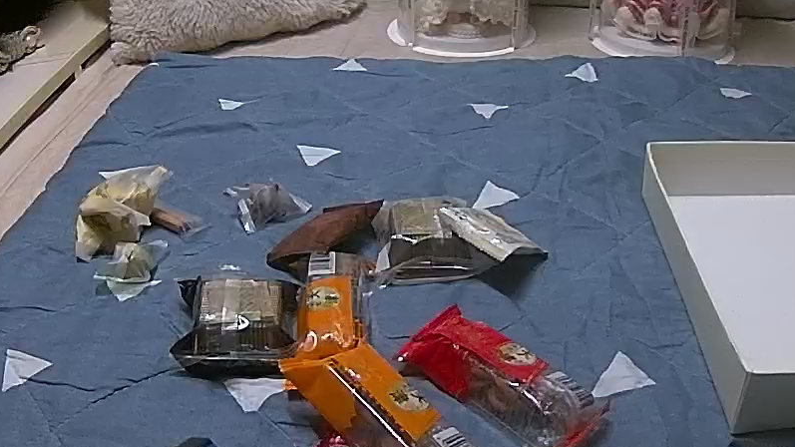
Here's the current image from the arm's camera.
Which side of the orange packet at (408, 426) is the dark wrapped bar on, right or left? left
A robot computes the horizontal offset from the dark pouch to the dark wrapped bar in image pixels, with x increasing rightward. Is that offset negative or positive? negative
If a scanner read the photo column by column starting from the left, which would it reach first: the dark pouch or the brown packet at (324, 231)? the brown packet
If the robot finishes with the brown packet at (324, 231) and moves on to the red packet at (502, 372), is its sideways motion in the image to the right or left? right
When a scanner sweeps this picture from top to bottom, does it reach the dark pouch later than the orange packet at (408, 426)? no
